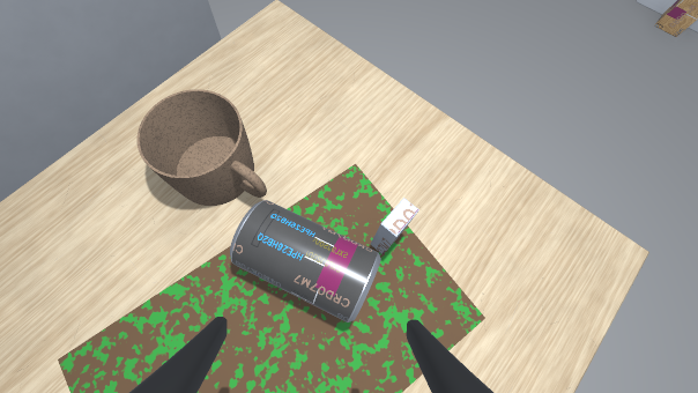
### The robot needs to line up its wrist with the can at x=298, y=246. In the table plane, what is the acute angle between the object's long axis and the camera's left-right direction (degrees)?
25

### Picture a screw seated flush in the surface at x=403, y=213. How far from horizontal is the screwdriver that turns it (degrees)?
90

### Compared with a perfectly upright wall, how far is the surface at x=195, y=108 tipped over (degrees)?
1

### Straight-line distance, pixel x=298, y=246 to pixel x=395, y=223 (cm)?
8.3

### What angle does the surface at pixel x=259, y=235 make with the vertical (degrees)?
82

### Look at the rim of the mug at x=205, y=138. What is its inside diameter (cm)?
8.9

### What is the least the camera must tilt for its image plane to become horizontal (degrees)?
22

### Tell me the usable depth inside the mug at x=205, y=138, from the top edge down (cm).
7.5

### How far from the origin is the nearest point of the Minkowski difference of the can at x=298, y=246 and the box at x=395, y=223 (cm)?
1.1

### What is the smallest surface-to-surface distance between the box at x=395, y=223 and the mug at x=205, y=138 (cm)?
11.1

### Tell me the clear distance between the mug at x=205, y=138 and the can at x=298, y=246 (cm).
0.7

